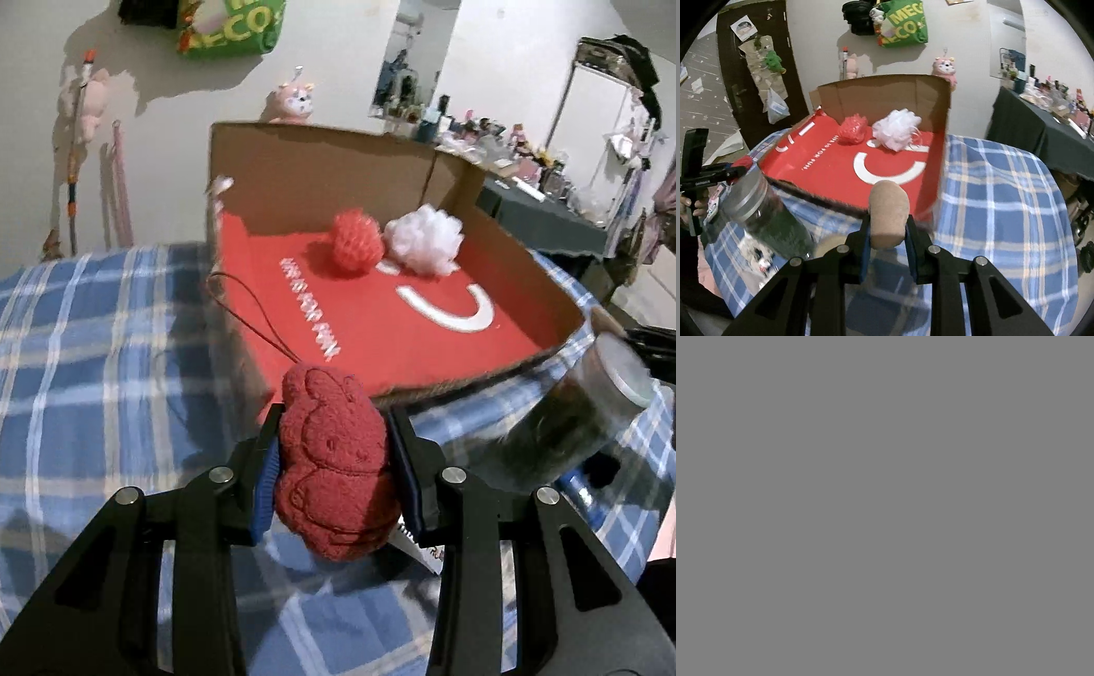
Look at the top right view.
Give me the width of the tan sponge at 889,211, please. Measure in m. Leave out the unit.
0.027
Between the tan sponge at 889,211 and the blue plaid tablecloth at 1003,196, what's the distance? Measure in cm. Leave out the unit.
21.0
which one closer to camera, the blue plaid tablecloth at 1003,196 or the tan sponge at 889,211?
tan sponge
